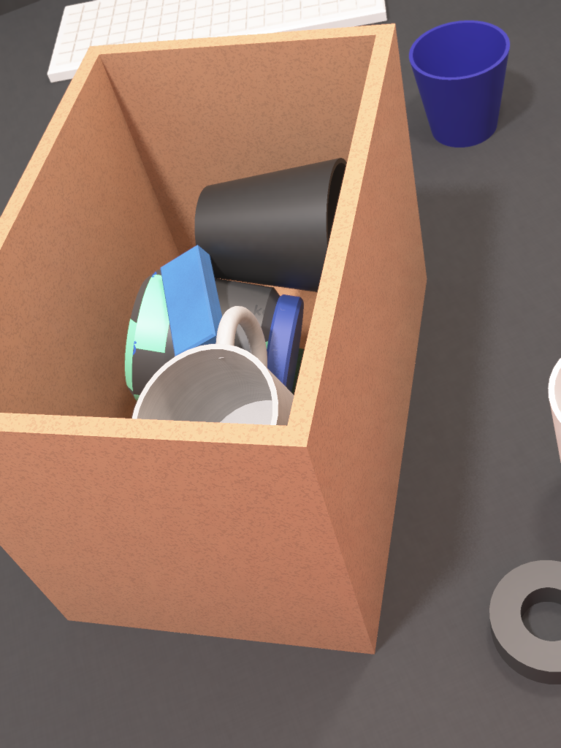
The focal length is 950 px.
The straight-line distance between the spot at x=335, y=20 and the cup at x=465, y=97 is 0.249m.
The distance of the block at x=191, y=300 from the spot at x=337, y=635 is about 0.211m.
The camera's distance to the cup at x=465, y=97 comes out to 0.768m.
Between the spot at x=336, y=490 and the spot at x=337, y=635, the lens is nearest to the spot at x=336, y=490.
